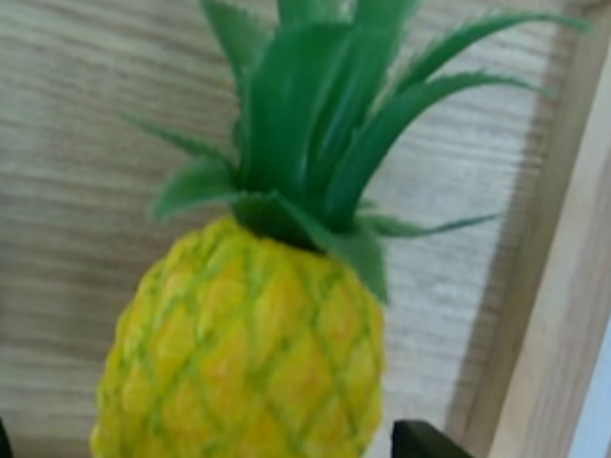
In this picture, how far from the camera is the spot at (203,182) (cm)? 12.4
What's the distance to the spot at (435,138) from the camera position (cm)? 17.5
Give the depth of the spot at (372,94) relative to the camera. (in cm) 12.2
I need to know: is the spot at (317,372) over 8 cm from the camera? yes
